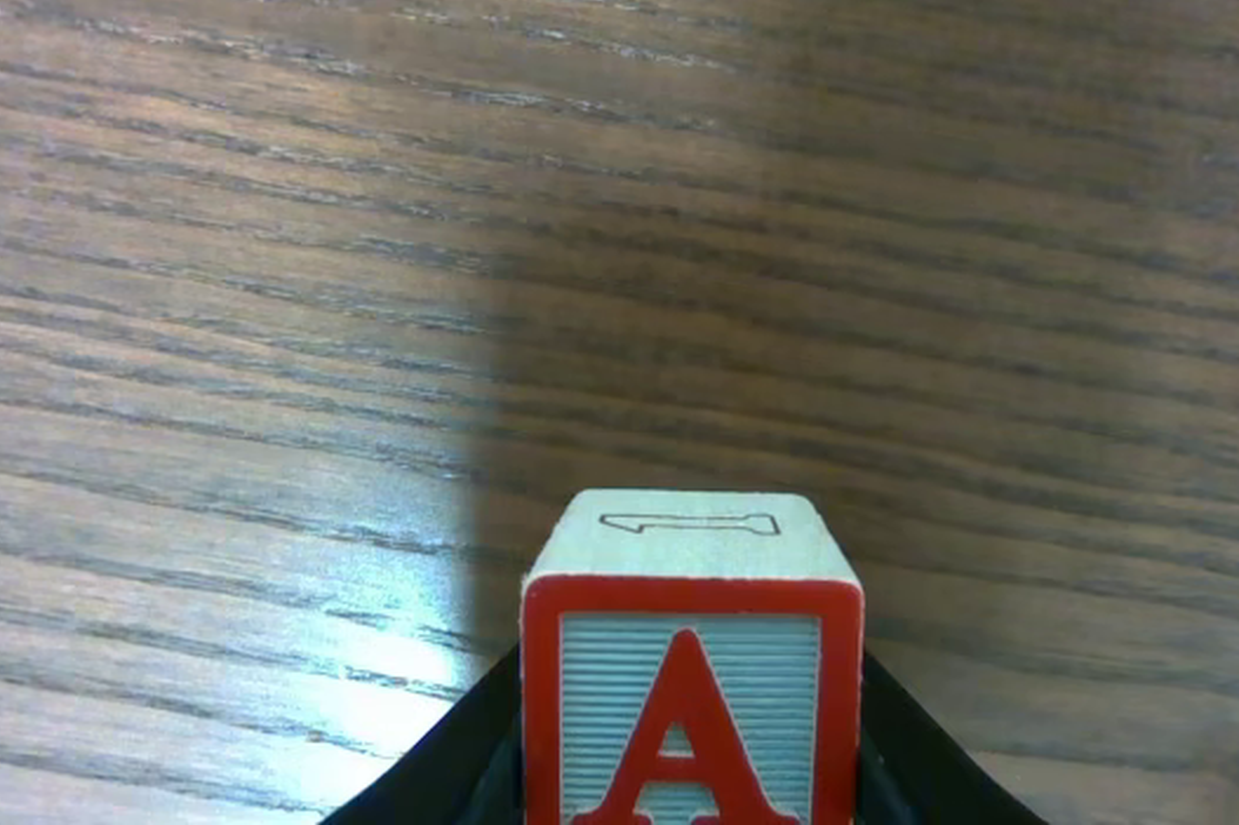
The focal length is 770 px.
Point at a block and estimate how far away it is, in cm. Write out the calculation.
Pixel: (690, 593)
Edges: (523, 656), (859, 656)
Size in the image = 859 - 523 = 336 px
Physical size ≈ 2.9 cm
Depth = focal length · physical size / size in the image = 770 · 2.9 / 336 = 6.6 cm
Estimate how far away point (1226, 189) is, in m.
0.090
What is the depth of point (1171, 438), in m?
0.095
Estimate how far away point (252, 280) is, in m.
0.092
